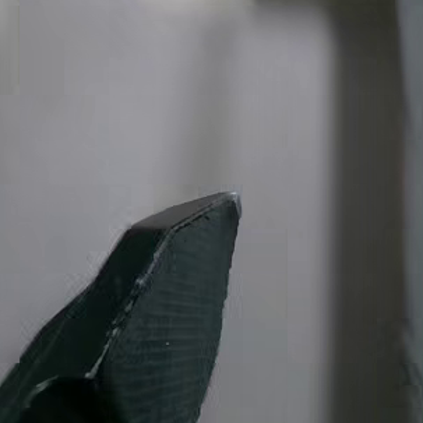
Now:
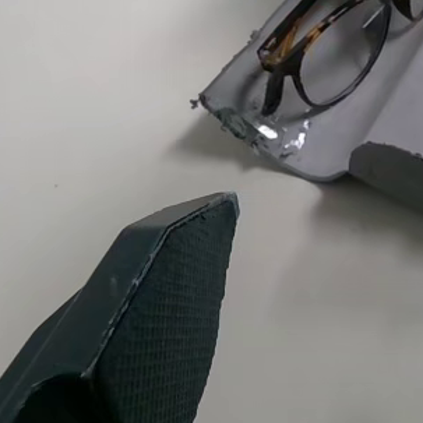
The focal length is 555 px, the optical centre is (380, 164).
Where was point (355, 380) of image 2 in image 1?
out of view
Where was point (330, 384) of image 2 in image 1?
out of view
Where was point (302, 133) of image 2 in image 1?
hidden
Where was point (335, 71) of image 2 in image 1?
hidden
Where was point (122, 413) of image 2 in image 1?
on the gripper
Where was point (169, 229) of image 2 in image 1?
on the gripper
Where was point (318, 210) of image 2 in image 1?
out of view
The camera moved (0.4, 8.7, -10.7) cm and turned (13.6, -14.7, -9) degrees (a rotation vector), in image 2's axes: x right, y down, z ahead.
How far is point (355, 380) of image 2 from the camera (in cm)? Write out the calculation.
Same point in image 1: out of view, so can't triangulate
Estimated depth: about 16.3 cm
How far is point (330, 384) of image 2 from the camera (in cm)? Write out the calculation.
Same point in image 1: out of view, so can't triangulate
Estimated depth: about 16.2 cm
